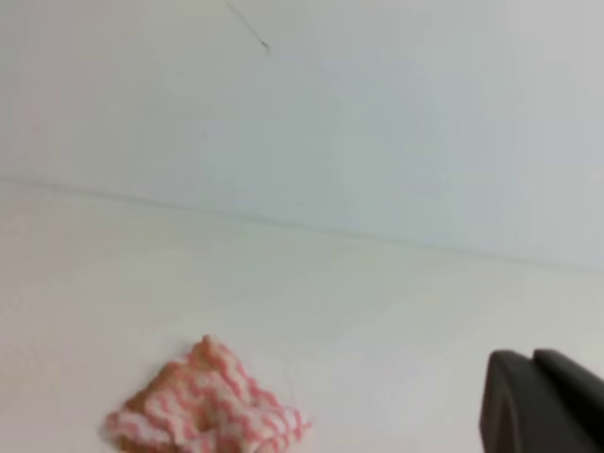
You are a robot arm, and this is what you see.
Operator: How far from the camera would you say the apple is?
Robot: I don't see any apple in this image.
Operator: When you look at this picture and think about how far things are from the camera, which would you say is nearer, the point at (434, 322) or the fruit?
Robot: I can't tell, because I don't see any fruit.
